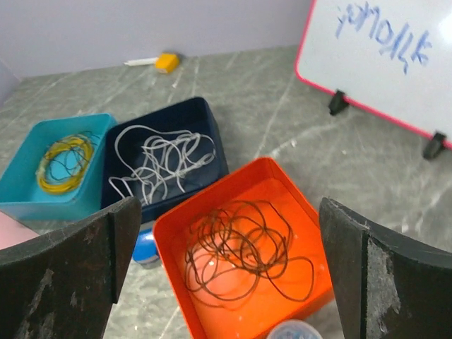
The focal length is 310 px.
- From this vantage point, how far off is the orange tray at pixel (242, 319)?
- 35.3 centimeters from the camera.
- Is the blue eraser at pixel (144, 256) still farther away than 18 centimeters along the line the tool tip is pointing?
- no
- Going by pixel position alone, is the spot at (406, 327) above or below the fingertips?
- The spot at (406, 327) appears below the fingertips in the photo.
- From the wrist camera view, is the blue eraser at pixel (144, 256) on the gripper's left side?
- yes
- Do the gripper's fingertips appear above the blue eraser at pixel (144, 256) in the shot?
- Yes.
